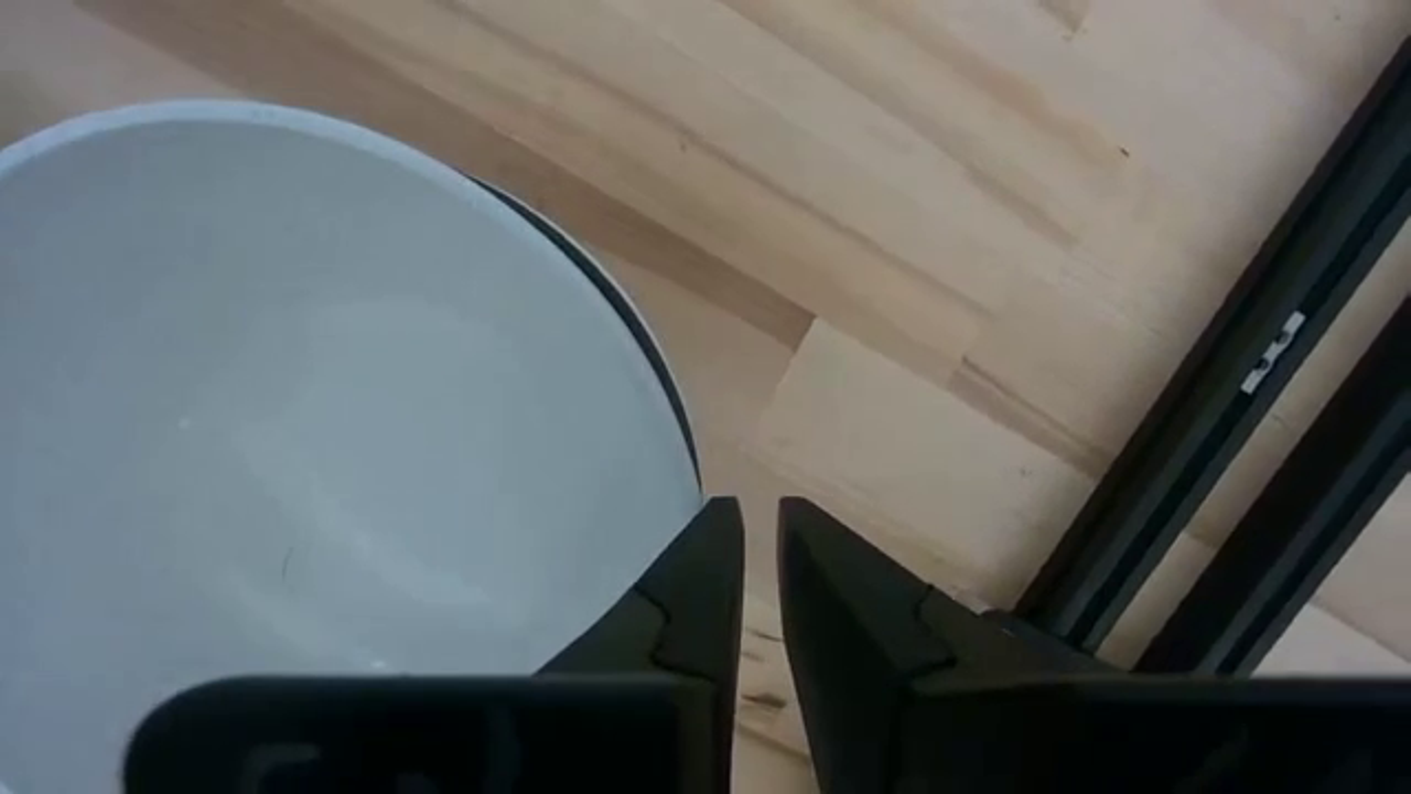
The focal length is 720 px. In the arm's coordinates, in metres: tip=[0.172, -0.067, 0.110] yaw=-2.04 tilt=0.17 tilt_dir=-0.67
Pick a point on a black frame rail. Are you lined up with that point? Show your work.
Black frame rail: pixel (1345, 217)
Going straight down, the gripper lands at: (720, 380)
Gap right in the image ≈ 0.198 m
Gap up in the image ≈ 0.054 m
Image right, in the arm's axes = (cos(yaw), sin(yaw)) = (cos(-2.04), sin(-2.04)) = (-0.452, -0.892)
Image up, in the arm's axes = (-sin(yaw), cos(yaw)) = (0.892, -0.452)
Move = gap right · image right + gap up · image up = 0.198 · (-0.452, -0.892) + 0.054 · (0.892, -0.452) = (-0.041, -0.201) m
Goal = tip + move = (0.172, -0.067) + (-0.041, -0.201) = (0.131, -0.268) m
Distance to move = √((-0.041)² + (-0.201)²) = 0.205 m
Lined up (within 0.02 m)? 0.205 ≥ 0.02, so no
